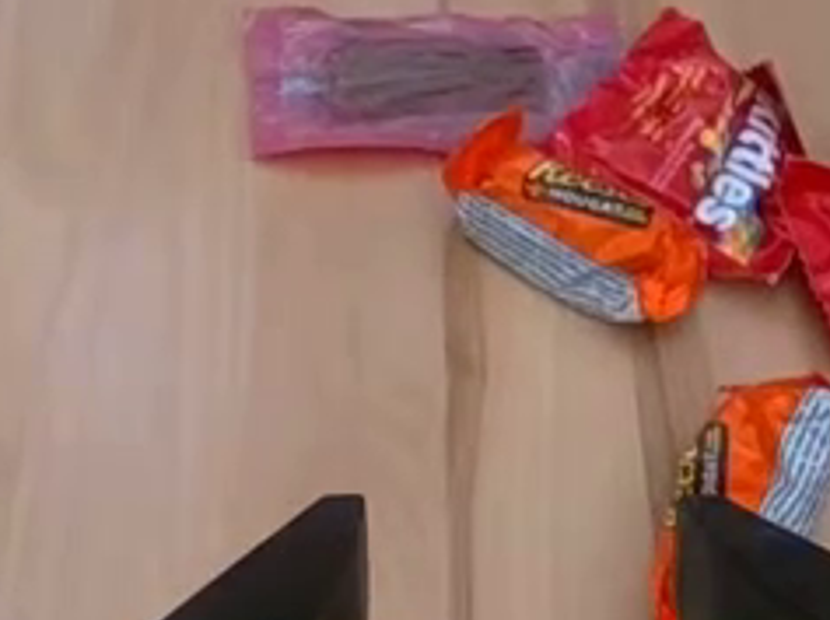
lens-to-pinkish-mauve packet distance (cm) = 31.9
est. length of the pinkish-mauve packet (cm) = 10.0
